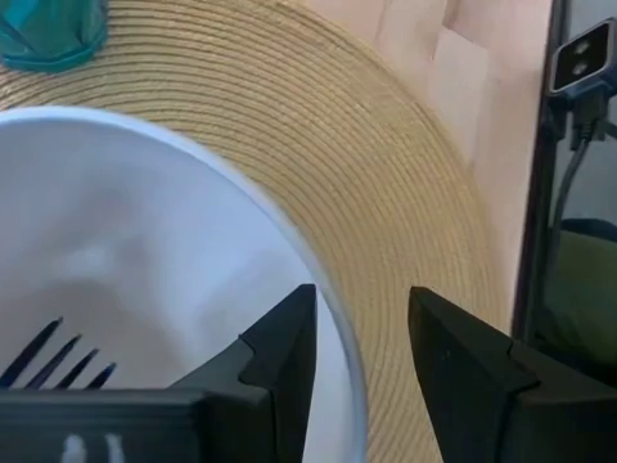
what correction lines the end effector up with the fork? horizontal and vertical
Answer: 13.0 centimeters to the left and 4.4 centimeters down
Tell me the along-axis distance from the gripper's tips to the fork.
Answer: about 4.5 centimeters
